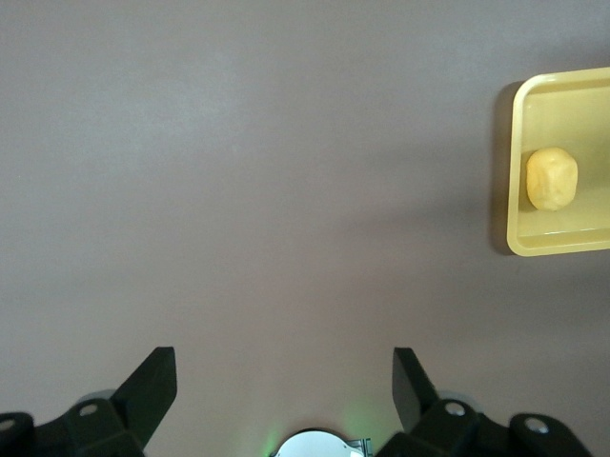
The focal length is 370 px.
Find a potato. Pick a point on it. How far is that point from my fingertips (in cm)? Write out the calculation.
Where the fingertips would meet: at (284, 372), depth ≈ 16.4 cm
Potato: at (552, 177), depth ≈ 50.9 cm
Ahead = object depth - fingertip depth = 50.9 - 16.4 = 34.5 cm
Right of the fingertips ≈ 35.0 cm
Down from the fingertips ≈ -13.9 cm
Straight-line distance = sqrt(ahead^2 + right^2 + down^2) = sqrt(34.5^2 + 35.0^2 + (-13.9)^2) = 51.1 cm
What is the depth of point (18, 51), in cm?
50.0
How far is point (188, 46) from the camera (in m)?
0.50
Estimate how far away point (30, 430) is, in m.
0.10
